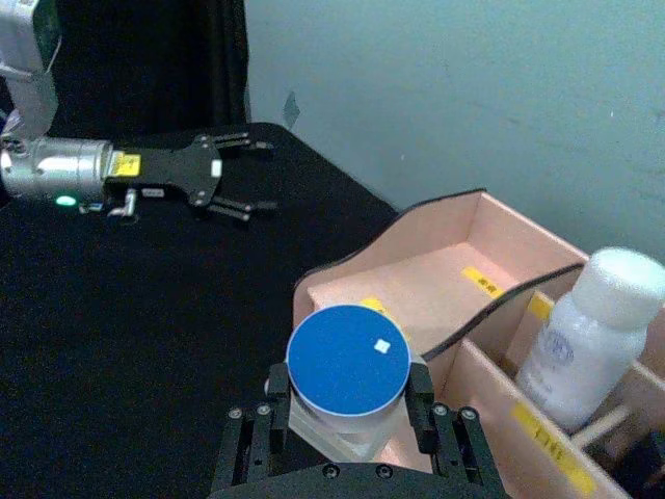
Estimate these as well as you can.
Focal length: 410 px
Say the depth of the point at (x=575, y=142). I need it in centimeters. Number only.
36.6
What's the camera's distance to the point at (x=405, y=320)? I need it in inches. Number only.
12.1
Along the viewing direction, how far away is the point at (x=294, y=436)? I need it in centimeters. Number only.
31.3
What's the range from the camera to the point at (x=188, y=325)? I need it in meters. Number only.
0.398
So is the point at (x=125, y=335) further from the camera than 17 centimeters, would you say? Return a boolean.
True
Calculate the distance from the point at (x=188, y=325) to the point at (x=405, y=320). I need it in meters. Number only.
0.216
